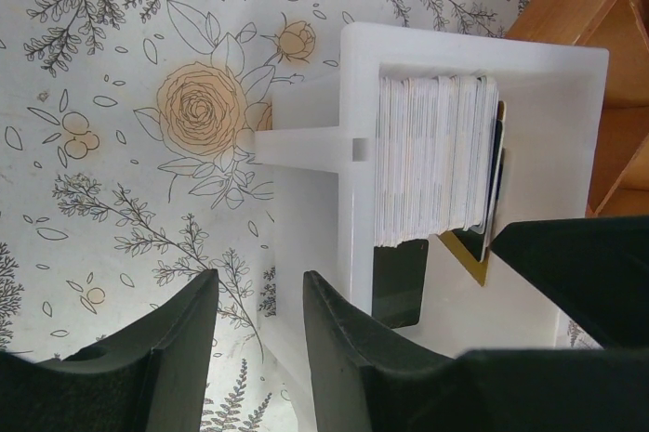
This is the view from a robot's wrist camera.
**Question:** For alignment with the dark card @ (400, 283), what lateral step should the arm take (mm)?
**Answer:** 79 mm to the right

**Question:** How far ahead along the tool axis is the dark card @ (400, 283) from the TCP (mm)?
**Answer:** approx. 42 mm

